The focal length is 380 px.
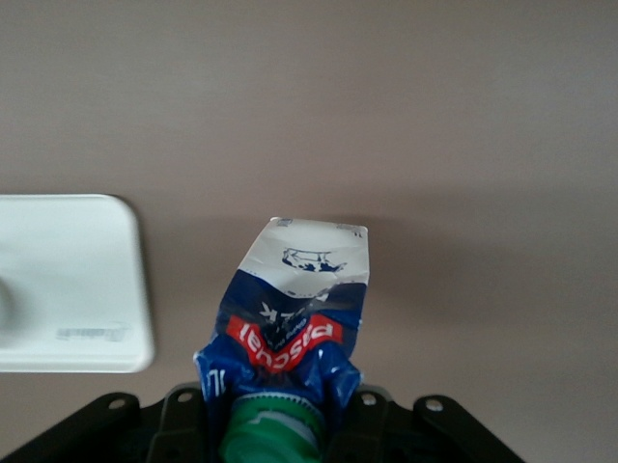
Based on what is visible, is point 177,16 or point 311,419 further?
point 177,16

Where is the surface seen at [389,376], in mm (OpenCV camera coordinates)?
(95, 174, 450)

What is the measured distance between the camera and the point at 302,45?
1.178ft

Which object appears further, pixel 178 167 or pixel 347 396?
pixel 178 167

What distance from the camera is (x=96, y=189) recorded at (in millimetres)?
401

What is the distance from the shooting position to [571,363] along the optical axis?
0.438 metres

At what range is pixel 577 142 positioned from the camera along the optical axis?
374mm

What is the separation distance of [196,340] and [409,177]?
31.0cm

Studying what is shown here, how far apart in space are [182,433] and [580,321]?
1.567ft

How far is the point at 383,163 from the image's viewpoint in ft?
1.265

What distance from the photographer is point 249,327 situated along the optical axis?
0.137m

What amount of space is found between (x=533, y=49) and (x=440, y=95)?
0.309 ft

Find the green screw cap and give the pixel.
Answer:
(272, 424)

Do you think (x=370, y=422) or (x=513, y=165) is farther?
(x=513, y=165)

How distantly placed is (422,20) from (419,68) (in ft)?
0.137

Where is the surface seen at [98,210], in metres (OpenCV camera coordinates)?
(-0.229, -0.024, 0.399)

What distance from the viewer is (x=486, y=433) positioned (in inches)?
3.90

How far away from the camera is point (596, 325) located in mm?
425
